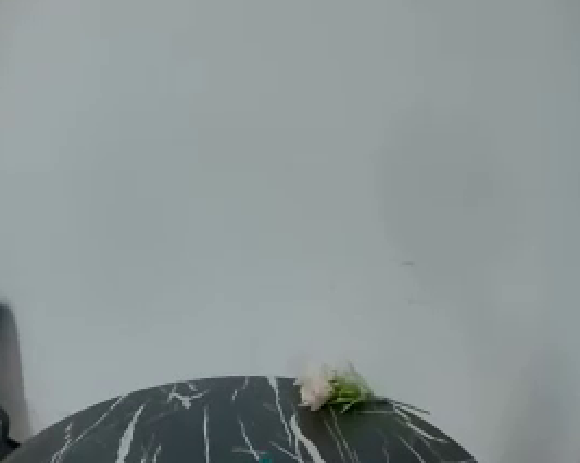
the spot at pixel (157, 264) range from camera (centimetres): 87
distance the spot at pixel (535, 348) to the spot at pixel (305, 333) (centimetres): 54
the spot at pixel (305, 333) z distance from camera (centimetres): 77
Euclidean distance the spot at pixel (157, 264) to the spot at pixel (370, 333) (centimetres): 60
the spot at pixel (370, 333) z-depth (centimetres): 73
